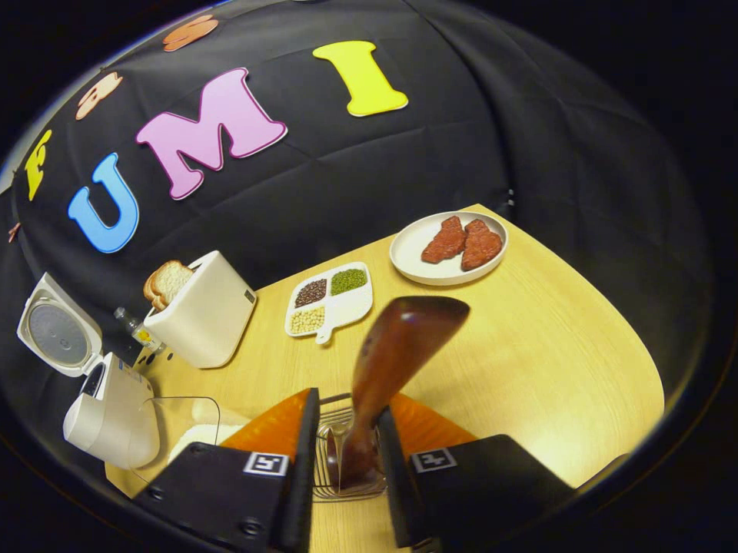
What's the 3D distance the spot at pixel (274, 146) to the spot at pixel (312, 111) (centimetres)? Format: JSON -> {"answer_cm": 13.0}
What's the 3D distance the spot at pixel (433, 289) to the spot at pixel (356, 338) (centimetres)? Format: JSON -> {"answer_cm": 13.6}
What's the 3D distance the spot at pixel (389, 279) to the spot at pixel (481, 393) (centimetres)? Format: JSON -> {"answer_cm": 25.4}
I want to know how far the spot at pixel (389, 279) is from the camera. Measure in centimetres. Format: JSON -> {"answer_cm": 40.6}
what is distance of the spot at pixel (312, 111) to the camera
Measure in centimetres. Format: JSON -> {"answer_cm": 42.7}
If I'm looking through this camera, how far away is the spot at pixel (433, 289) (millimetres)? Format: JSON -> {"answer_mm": 348}
